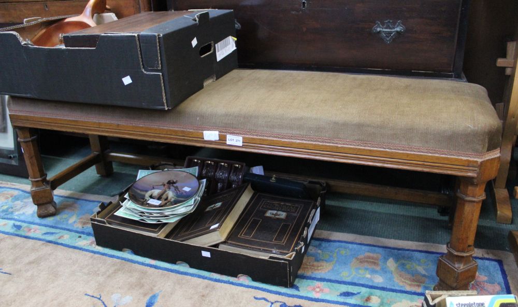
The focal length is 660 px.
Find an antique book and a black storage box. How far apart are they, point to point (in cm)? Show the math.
Antique book: at (270, 225), depth ≈ 170.1 cm
Black storage box: at (204, 253), depth ≈ 164.7 cm
Gap in the image plane ≈ 17.7 cm
Depth gap = 170.1 − 164.7 = 5.4 cm
Distance = √(gap in the image plane² + depth gap²) = √(17.7² + 5.4²) = 18.5 cm
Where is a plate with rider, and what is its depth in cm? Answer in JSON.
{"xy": [163, 189], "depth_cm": 175.9}
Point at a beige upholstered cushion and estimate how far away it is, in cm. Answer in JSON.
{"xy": [322, 109], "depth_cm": 150.0}
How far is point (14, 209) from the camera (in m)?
2.01
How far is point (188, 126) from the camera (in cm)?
158.9
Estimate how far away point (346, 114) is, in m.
1.47
